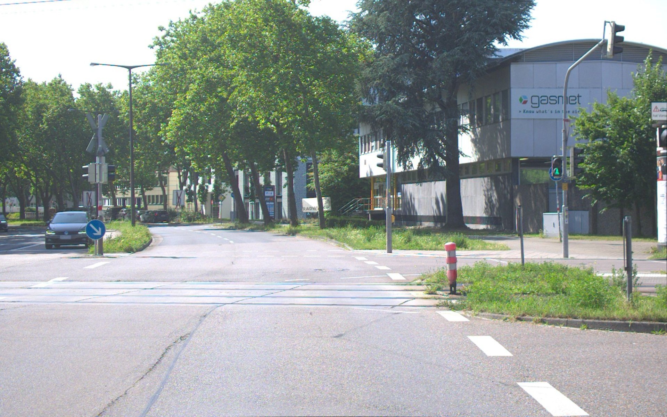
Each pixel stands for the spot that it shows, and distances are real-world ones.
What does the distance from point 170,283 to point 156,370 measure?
496 inches

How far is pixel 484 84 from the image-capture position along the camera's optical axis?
59.0 metres

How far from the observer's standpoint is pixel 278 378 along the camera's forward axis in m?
10.2

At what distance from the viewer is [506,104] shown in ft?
205

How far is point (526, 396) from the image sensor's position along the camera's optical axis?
923 centimetres

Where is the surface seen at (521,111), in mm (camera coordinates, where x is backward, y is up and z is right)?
(-59607, 4628, 9513)

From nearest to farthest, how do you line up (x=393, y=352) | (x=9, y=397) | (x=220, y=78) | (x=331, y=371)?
(x=9, y=397), (x=331, y=371), (x=393, y=352), (x=220, y=78)

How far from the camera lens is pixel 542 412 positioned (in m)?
8.63

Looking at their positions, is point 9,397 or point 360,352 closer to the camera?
point 9,397

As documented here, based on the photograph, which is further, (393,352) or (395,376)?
(393,352)

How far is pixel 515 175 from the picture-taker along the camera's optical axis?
62436mm

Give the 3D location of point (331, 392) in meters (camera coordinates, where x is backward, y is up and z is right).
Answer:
(-9.44, -1.48, 0.00)

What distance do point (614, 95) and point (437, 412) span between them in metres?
53.4

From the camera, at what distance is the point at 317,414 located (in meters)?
8.51

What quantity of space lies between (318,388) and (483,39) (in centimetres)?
4925

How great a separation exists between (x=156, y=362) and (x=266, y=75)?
47911 millimetres

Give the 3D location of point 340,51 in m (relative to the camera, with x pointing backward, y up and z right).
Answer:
(-58.49, 7.45, 0.44)

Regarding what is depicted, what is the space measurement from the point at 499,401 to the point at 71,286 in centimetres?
1442

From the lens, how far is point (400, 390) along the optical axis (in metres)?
9.59

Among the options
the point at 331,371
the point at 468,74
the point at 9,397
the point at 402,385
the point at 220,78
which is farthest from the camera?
the point at 220,78

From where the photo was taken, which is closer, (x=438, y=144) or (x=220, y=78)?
(x=438, y=144)

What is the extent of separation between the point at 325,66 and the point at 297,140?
8.45m

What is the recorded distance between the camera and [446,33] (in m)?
60.8
